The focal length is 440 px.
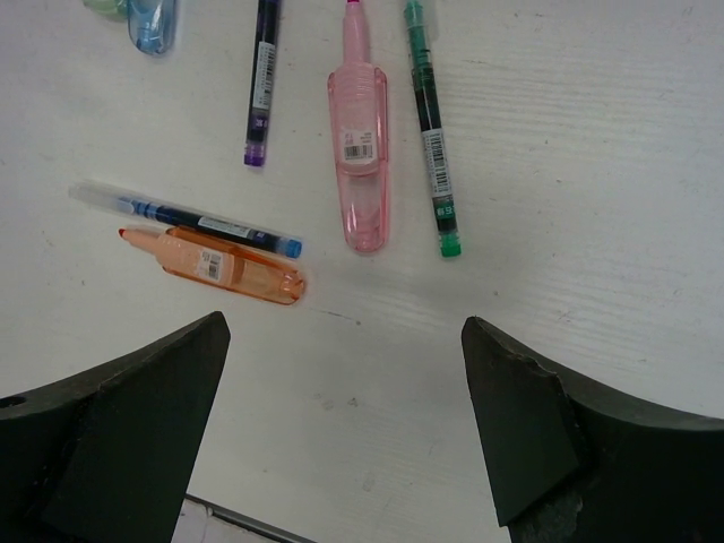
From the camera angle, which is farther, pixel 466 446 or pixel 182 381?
pixel 466 446

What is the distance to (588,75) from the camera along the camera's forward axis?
183 mm

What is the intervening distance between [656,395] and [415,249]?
0.434 ft

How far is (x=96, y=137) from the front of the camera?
25.5 cm

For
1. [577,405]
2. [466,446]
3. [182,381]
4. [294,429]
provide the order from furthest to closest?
[294,429]
[466,446]
[182,381]
[577,405]

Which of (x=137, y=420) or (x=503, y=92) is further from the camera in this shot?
(x=503, y=92)

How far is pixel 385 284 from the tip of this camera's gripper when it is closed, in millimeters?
82

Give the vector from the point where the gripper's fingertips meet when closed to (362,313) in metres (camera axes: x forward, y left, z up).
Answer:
(0.086, -0.006, -0.002)

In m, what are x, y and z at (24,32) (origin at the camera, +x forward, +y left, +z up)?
(0.251, 0.193, 0.140)

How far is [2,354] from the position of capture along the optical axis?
1.050ft

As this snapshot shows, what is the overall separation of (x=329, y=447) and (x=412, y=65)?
210mm

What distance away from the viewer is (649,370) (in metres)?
0.204

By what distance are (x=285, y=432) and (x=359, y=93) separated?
0.195 meters

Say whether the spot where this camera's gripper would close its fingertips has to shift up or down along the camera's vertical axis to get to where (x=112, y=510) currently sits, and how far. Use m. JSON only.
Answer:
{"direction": "down", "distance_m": 0.028}

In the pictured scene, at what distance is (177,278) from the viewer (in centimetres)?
26.2

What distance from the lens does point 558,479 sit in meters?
0.079

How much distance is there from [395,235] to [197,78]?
5.21 inches

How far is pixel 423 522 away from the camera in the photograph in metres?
0.256

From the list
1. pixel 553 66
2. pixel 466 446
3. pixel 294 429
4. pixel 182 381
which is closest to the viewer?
pixel 182 381

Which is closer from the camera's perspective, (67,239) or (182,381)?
(182,381)

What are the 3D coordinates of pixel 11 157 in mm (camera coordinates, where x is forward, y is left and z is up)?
(275, 220, 76)

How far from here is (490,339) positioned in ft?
0.399

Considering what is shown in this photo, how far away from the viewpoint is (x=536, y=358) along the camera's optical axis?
0.345 ft

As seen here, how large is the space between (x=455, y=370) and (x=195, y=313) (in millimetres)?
155

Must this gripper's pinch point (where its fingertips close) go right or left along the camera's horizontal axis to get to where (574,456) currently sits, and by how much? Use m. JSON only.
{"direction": "right", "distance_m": 0.041}

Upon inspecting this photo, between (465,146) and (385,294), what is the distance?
0.269 ft

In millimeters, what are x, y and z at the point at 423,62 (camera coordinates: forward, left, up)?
(192, -27, 94)
